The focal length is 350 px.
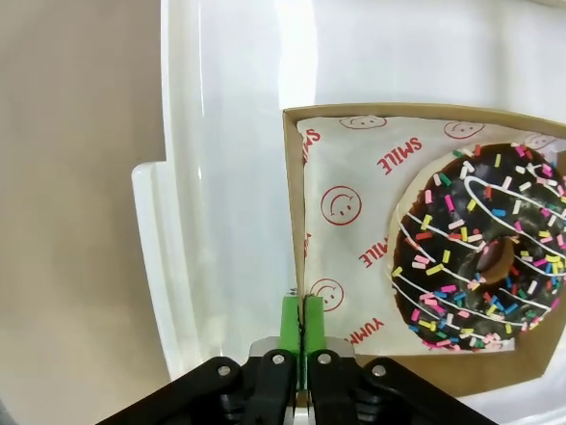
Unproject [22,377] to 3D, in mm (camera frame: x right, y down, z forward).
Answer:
(-243, 152, 233)

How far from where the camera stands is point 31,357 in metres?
0.221

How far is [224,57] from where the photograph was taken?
0.143 m

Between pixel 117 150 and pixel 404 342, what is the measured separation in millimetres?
179

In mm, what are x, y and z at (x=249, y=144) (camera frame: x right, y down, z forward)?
(-15, -30, 152)

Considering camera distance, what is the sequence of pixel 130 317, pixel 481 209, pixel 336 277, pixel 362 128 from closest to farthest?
pixel 481 209, pixel 362 128, pixel 336 277, pixel 130 317

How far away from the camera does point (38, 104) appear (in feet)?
0.538

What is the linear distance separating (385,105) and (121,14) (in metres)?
0.139

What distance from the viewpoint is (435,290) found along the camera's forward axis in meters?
0.123

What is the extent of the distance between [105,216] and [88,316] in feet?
0.248

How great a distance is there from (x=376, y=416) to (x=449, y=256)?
64 millimetres

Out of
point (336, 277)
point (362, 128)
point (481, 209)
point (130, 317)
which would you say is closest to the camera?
point (481, 209)

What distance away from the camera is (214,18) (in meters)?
0.139

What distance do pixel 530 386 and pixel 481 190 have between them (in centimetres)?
16.7

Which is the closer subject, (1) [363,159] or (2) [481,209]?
(2) [481,209]

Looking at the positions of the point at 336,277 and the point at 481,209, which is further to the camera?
the point at 336,277

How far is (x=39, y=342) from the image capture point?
0.214m

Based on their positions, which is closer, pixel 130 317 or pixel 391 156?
pixel 391 156

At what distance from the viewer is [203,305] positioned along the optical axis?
6.87 inches

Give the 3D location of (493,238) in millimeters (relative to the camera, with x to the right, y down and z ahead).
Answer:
(80, 10, 116)

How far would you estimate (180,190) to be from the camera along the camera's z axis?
15.6 centimetres

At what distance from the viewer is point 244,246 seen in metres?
0.165

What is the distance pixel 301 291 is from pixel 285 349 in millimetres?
42
